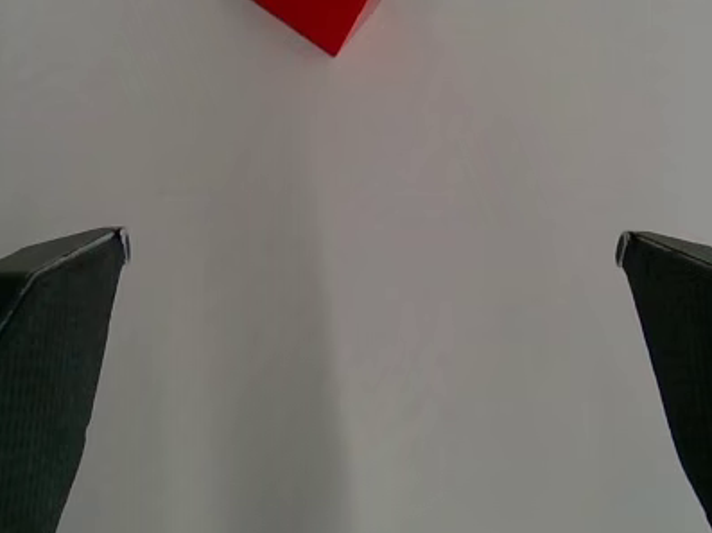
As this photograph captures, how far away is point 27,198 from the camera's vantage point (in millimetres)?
153

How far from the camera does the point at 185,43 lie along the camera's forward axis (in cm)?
18.5

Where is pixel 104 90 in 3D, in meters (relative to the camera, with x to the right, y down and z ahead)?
(-0.062, -0.044, 0.171)

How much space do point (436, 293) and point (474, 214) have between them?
0.028 meters

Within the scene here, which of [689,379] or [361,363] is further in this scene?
[361,363]

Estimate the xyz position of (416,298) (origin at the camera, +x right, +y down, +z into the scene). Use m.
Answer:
(0.015, 0.007, 0.178)

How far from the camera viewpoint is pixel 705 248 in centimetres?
9.0

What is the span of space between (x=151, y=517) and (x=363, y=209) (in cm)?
8.8

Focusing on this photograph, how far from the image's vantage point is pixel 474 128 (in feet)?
0.687

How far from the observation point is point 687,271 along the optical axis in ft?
0.279

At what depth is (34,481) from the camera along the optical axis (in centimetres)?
7.3

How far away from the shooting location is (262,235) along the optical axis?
0.558 ft

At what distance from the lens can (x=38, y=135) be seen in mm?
160

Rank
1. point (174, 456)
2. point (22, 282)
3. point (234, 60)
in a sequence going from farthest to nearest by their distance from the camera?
point (234, 60) → point (174, 456) → point (22, 282)

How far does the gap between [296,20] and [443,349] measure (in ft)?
0.328

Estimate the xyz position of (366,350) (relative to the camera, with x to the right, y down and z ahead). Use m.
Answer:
(0.003, 0.019, 0.168)

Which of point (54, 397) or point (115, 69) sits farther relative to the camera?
point (115, 69)

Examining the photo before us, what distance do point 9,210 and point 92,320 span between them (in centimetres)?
7.6

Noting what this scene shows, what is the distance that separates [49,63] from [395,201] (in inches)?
3.69

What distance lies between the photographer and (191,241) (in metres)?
0.162

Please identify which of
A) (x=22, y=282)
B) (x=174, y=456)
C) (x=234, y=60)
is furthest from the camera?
(x=234, y=60)
